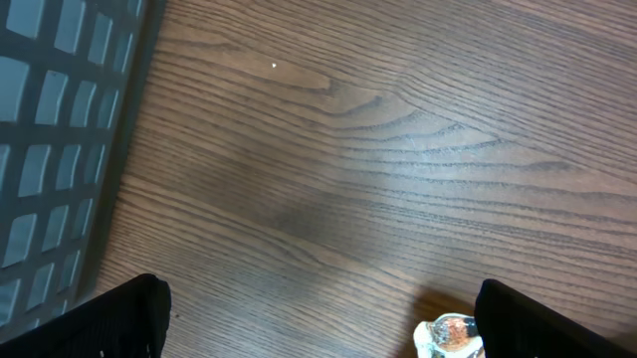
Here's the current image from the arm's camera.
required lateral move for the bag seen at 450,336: right
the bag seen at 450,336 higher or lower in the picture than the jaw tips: lower
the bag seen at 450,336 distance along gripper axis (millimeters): 95
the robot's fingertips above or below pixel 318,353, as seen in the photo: above
